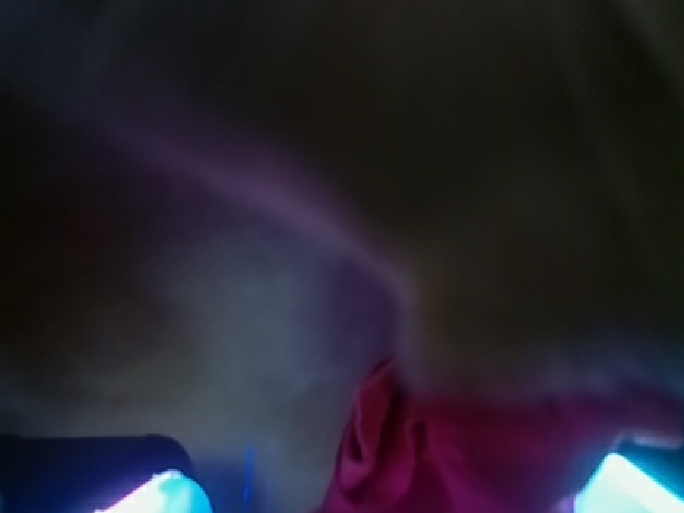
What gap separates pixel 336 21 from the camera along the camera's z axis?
0.142 metres

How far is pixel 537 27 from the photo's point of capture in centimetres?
13.6

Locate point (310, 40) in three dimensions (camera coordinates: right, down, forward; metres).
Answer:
(-0.009, -0.062, 0.142)

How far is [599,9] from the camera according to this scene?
136 millimetres

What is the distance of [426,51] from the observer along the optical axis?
138 millimetres

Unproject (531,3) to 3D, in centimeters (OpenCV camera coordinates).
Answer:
(5.4, -7.2, 13.7)

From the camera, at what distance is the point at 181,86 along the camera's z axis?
0.143 metres

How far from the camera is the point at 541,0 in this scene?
0.137 meters

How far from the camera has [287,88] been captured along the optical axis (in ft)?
0.463

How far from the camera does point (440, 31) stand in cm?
13.8

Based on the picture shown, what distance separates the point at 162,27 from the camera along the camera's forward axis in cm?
14.6
